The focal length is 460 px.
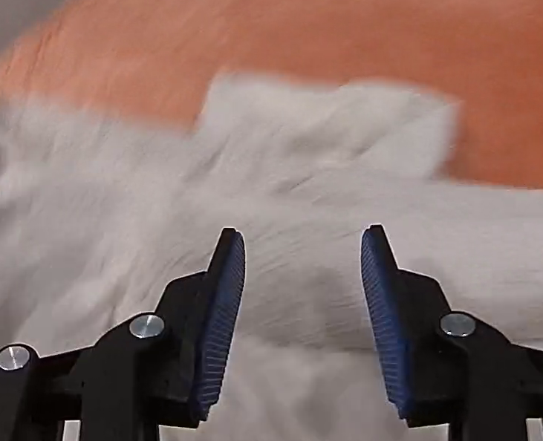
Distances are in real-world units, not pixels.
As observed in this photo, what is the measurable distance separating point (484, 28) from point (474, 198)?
1.050 feet

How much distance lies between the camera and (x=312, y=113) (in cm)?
37.1

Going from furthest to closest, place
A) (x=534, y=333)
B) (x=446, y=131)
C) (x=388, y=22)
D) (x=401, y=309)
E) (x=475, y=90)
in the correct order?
(x=388, y=22) → (x=475, y=90) → (x=446, y=131) → (x=534, y=333) → (x=401, y=309)

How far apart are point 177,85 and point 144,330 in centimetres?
47.4

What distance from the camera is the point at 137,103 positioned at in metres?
0.508

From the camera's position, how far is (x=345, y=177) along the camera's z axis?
1.092 ft

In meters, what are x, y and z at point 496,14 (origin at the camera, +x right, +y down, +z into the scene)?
(0.294, -0.257, 0.499)

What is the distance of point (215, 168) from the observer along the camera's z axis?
0.371 metres

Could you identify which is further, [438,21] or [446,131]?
[438,21]

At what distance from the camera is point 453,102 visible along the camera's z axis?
1.363 ft

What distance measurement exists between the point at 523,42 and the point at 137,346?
53.9cm

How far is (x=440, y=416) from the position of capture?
0.237ft

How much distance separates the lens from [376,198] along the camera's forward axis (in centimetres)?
30.8

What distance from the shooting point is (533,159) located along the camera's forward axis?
0.352 metres

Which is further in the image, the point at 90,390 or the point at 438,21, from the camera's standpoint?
the point at 438,21

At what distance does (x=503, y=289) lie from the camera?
23.1cm

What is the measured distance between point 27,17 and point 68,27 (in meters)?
0.710

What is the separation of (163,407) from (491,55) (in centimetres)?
50.6

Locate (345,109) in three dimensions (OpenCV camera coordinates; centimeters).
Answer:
(6.1, -9.1, 36.8)

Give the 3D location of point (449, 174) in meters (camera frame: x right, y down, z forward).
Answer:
(0.149, -0.035, 0.363)

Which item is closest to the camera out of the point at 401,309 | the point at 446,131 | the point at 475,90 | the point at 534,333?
the point at 401,309

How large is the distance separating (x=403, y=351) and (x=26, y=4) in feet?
4.907
